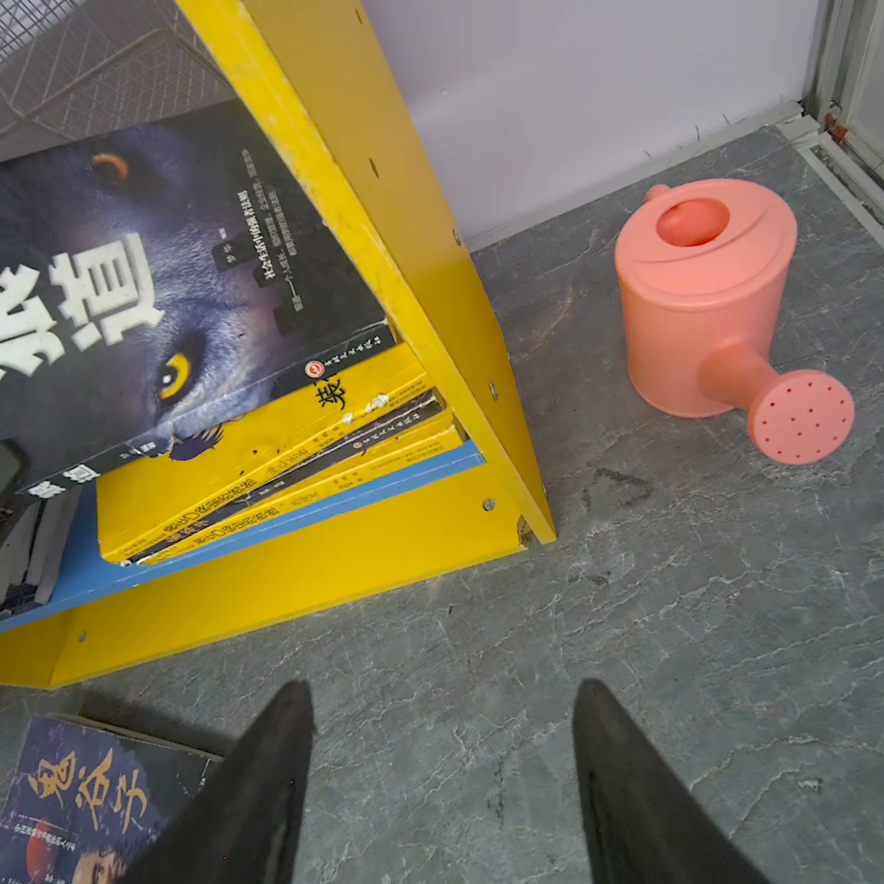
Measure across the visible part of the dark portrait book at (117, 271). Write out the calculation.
Real size ≈ 14.4 cm
Edge pixels: (78, 141), (170, 446)
Size in the image = √((170 − 78)² + (446 − 141)²) = 319 px
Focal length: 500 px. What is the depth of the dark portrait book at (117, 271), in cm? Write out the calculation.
Distance from the camera = focal length × real size ÷ size in the image = 500 × 14.4 ÷ 319 = 22.6 cm
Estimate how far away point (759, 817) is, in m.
0.26
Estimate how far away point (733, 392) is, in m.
0.28
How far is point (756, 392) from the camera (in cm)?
24.7
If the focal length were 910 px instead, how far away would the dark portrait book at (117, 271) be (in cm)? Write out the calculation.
Distance from the camera = focal length × real size ÷ size in the image = 910 × 14.4 ÷ 319 = 41.1 cm
